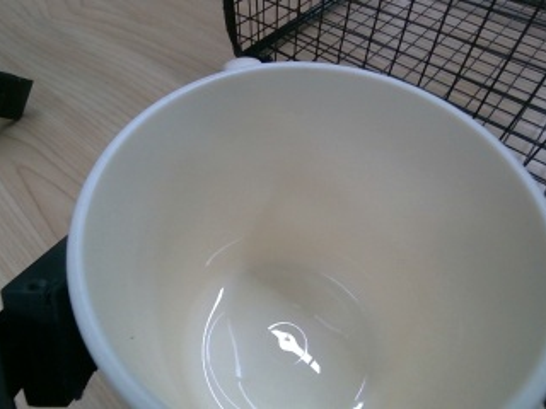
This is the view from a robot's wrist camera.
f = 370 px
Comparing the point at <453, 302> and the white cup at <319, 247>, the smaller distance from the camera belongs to the point at <453, 302>.
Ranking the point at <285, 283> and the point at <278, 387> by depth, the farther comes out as the point at <285, 283>.
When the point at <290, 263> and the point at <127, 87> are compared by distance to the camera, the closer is the point at <290, 263>.
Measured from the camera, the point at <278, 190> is 10.7 centimetres away.
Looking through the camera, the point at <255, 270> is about 13.1 centimetres away.
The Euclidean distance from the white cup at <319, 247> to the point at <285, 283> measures 1.8 centimetres.
